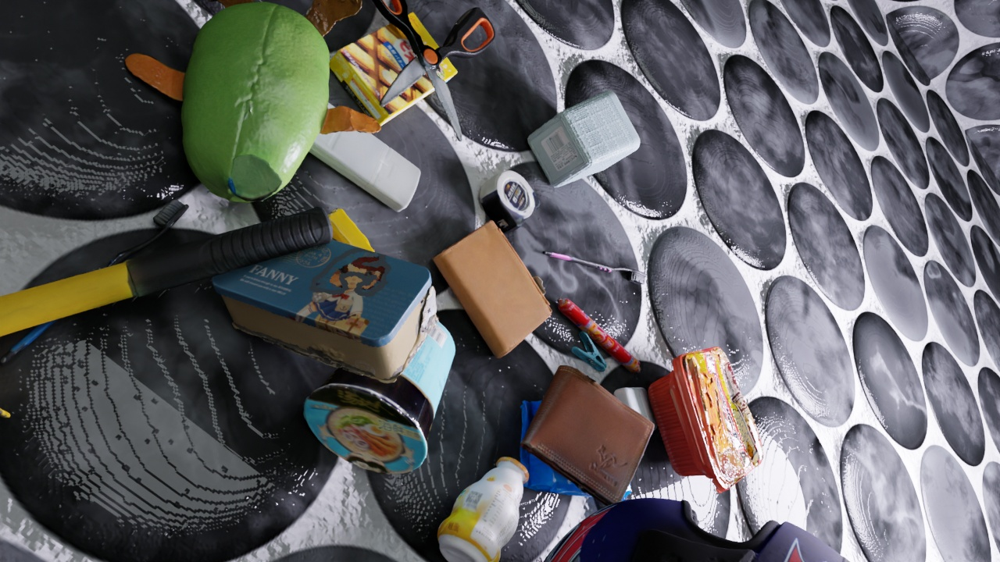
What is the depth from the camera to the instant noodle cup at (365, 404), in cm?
63.9
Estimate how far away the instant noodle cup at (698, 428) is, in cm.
89.7
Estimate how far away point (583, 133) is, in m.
0.899
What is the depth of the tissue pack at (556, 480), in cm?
77.7
